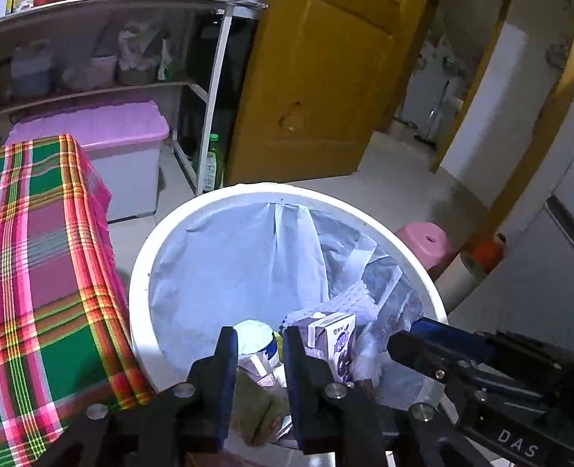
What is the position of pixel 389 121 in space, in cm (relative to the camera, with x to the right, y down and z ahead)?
(102.4, -112.0, 259.4)

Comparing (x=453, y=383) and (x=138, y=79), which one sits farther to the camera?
(x=138, y=79)

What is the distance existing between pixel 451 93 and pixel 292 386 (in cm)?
379.6

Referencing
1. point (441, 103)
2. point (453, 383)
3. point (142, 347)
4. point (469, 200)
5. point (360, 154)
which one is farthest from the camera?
point (441, 103)

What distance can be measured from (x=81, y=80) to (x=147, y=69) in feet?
0.799

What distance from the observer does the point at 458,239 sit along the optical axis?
4.932 ft

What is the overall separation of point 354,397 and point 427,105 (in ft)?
11.531

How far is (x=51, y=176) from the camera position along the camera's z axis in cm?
21.1

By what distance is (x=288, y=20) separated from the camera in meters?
0.750

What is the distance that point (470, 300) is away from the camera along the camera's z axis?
59.2 cm

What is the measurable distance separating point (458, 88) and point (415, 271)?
143.33 inches

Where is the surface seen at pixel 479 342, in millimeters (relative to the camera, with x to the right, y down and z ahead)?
(119, 62, 137)

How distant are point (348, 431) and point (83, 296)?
0.165 metres

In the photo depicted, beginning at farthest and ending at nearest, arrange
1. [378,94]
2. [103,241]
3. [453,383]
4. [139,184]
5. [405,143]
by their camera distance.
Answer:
[405,143], [378,94], [139,184], [103,241], [453,383]

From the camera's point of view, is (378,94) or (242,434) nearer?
(242,434)

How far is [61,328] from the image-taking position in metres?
0.123

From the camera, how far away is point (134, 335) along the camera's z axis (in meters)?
0.132

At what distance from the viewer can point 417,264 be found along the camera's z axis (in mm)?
251

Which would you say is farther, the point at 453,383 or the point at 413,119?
the point at 413,119

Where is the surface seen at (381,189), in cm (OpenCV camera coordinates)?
(54.8, -26.1, 159.5)

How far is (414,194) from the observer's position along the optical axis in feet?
5.636

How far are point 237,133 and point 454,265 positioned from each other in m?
0.883

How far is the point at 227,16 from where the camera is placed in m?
0.617
